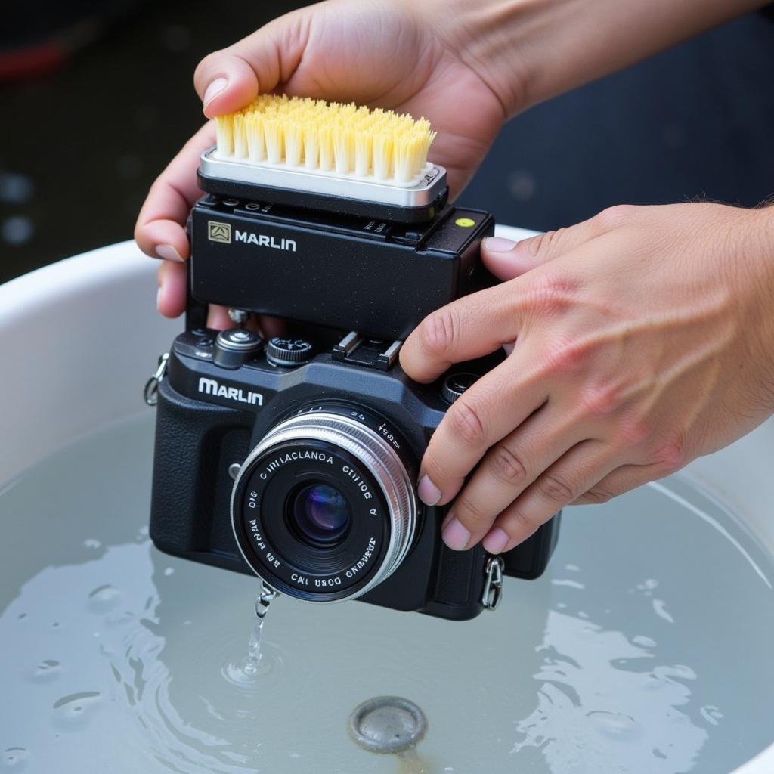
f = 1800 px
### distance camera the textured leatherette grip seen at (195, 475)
~26.5 inches.

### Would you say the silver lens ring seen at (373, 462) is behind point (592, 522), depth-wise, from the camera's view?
Nope.

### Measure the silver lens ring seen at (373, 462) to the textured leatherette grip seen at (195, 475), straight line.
~3.6 inches.

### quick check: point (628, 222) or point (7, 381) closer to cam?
Point (628, 222).

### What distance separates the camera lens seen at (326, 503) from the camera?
~25.7 inches.

